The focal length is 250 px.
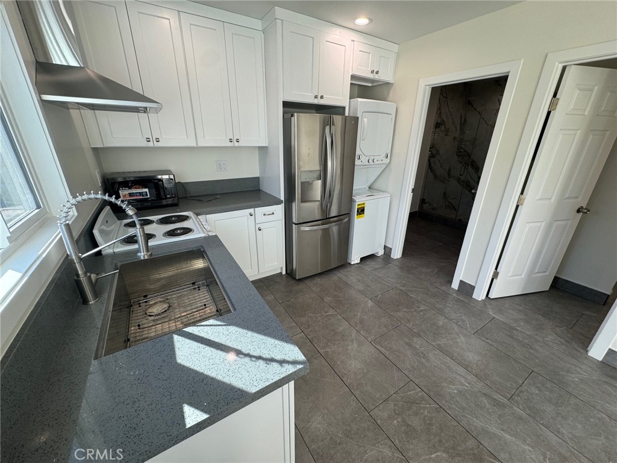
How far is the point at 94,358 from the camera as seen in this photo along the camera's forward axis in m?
0.75

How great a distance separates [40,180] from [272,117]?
175 cm

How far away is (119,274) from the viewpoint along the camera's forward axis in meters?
1.19

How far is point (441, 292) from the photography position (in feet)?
8.45

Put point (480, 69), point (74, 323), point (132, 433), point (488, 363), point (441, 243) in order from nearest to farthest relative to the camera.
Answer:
1. point (132, 433)
2. point (74, 323)
3. point (488, 363)
4. point (480, 69)
5. point (441, 243)

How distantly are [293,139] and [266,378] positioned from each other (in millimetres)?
1941

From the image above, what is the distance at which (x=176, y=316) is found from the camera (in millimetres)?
1214

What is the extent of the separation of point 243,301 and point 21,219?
984 mm

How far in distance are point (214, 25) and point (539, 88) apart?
2.60 metres

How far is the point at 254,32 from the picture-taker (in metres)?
2.21

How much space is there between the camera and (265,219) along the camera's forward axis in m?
2.50

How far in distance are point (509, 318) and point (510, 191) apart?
1139mm

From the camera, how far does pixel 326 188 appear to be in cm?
247

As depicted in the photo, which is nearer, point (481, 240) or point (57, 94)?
point (57, 94)

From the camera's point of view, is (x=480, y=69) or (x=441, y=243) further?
(x=441, y=243)

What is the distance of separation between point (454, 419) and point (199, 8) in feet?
11.0

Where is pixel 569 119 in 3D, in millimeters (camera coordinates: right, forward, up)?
(2026, 1905, 872)

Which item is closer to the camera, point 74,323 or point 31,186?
point 74,323

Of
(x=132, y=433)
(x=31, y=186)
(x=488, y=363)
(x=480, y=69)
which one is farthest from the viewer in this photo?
(x=480, y=69)

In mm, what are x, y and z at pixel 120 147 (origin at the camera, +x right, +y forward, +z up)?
(-1639, 2145, 734)

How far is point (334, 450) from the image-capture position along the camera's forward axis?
1.28 metres

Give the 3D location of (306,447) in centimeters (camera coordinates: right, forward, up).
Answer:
(-1, 129, -113)

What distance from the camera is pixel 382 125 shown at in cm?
277
